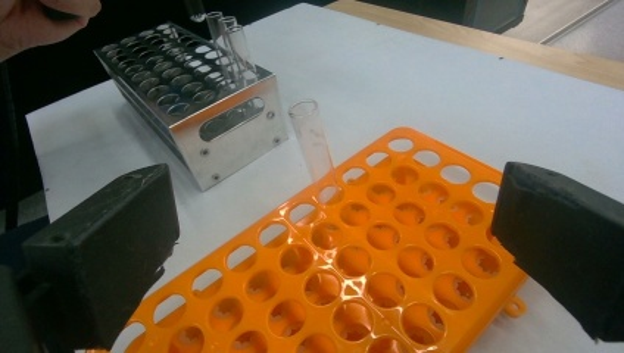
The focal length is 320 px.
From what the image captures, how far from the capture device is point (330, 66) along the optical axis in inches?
16.85

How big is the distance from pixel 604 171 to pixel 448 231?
0.562ft

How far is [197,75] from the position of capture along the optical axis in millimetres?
297

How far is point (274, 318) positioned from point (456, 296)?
0.090m

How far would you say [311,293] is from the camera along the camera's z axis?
0.542ft

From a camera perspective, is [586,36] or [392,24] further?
[586,36]

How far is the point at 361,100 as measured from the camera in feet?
1.189

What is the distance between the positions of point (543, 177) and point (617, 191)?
0.234 meters

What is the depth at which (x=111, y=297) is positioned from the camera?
0.063 metres

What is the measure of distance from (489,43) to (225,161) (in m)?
0.411

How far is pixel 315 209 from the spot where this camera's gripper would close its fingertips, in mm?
90

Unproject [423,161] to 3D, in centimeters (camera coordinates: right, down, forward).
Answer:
(8.2, -1.1, 23.4)

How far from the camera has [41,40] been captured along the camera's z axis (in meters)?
0.286

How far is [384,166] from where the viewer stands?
0.219 m

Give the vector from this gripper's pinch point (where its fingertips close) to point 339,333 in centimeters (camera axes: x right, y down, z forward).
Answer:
(0.4, 6.6, 3.5)

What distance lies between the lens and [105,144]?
36.9cm

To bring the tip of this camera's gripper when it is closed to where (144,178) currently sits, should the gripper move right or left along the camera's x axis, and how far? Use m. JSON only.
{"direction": "left", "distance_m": 0.049}

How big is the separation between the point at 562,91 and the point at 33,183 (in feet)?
5.028

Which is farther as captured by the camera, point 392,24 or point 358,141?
point 392,24

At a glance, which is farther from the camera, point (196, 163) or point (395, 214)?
point (196, 163)

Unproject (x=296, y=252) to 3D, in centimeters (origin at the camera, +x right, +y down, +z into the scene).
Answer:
(-0.9, 4.3, 18.2)

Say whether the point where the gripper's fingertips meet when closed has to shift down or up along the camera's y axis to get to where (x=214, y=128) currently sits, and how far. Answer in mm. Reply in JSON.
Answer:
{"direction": "up", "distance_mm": 48}

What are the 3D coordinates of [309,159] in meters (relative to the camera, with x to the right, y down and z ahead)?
(-0.001, -0.009, 0.183)

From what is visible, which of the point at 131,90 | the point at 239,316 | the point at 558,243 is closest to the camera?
the point at 558,243

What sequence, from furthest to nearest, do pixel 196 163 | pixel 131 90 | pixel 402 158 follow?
pixel 131 90 → pixel 196 163 → pixel 402 158

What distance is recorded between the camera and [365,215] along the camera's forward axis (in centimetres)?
19.3

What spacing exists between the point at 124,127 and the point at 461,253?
39.4cm
